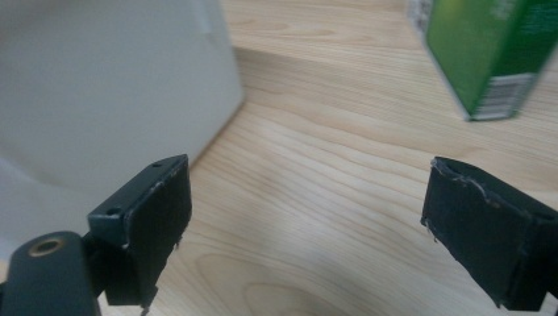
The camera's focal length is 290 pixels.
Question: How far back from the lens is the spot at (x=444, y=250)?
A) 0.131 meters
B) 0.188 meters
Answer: A

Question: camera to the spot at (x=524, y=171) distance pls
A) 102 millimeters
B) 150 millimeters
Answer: B

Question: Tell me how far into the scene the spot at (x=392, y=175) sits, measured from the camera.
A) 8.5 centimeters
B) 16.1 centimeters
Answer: B

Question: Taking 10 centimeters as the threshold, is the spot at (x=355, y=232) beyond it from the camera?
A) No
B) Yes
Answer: B

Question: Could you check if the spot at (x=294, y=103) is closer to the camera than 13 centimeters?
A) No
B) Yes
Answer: A

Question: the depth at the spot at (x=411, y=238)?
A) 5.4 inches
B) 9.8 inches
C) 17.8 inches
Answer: A

